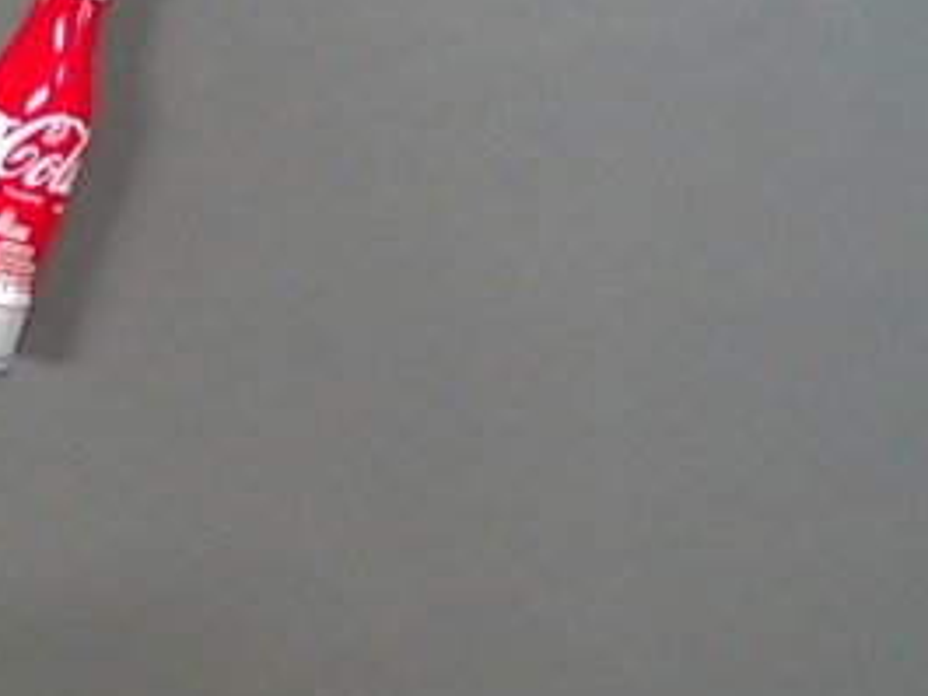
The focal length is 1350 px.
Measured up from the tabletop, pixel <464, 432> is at 0 cm.
